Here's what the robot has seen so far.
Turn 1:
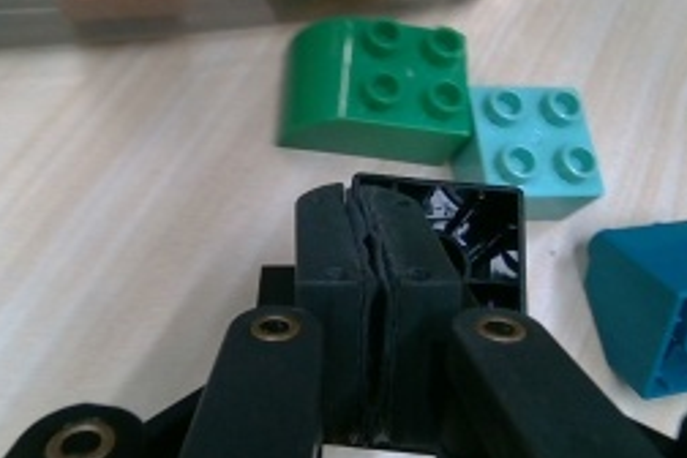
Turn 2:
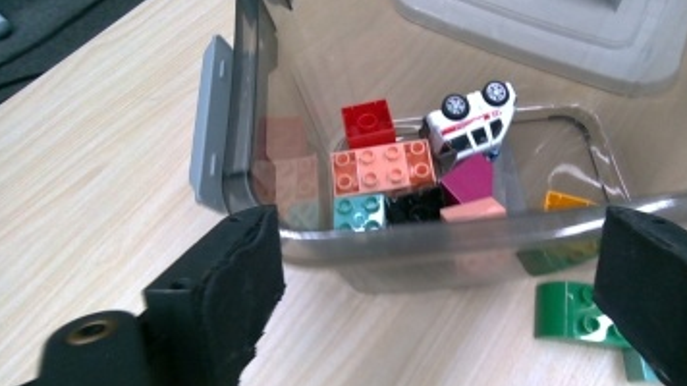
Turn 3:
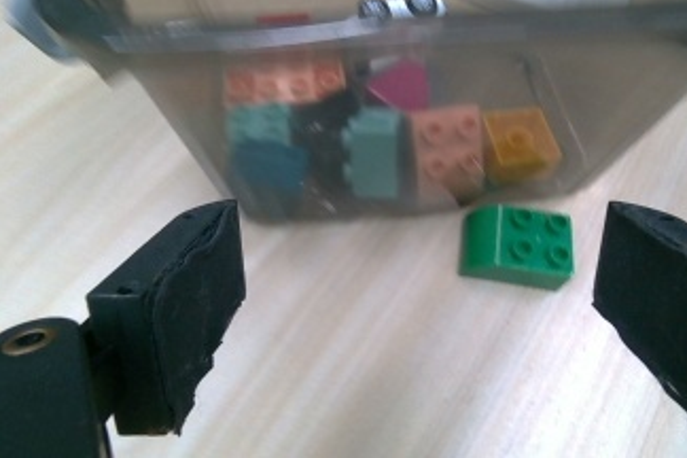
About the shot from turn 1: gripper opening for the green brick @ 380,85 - 5.1 centimeters
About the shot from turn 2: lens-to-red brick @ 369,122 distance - 28.4 centimeters
